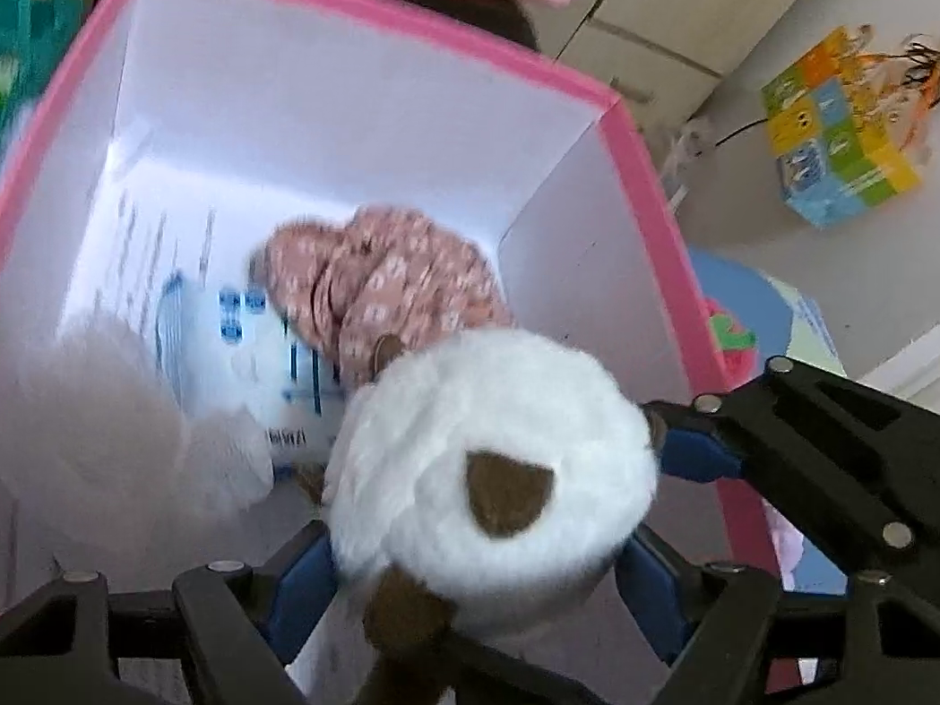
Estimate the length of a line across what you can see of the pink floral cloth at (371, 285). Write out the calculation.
Real span ≈ 7.5 cm
Edge pixels: (287, 320), (473, 243)
Span in the image = √((473 - 287)² + (320 - 243)²) = 201 px
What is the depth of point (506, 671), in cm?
11.7
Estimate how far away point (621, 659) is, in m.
0.214
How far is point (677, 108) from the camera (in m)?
1.216
